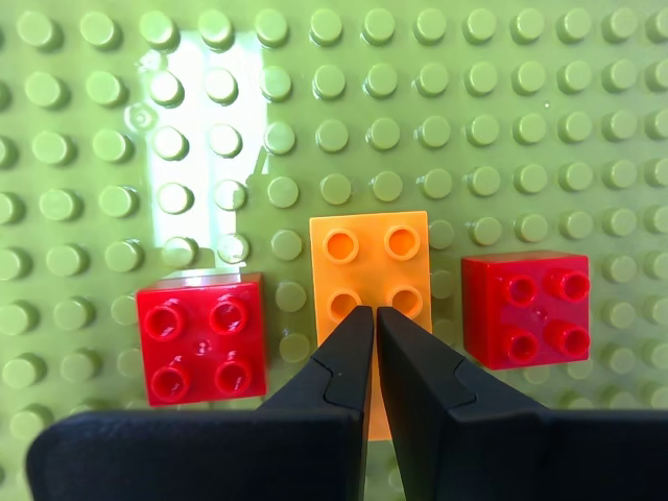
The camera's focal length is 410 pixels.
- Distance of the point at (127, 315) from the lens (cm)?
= 12.2
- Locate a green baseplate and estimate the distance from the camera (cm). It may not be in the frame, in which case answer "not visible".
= (419, 103), 12.6 centimetres
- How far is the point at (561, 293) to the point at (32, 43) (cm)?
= 16.1
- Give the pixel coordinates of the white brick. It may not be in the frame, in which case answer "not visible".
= not visible
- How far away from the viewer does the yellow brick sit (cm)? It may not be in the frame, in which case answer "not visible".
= 11.1
